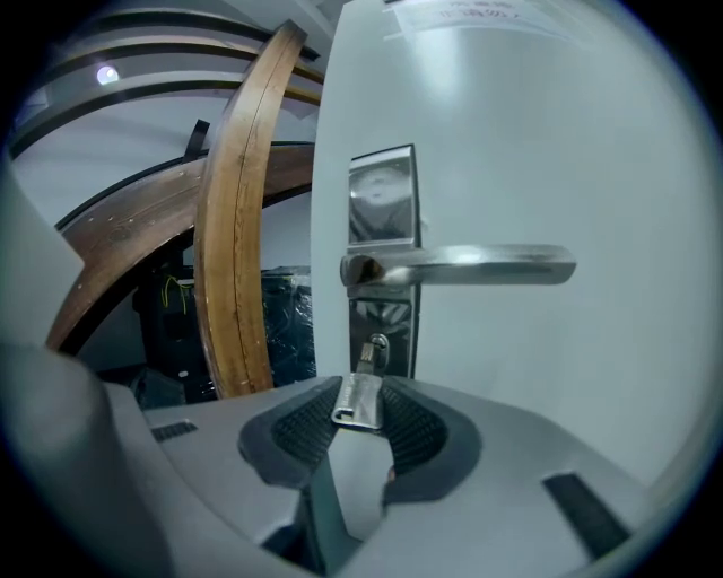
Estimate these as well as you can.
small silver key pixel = (359,400)
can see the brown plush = No
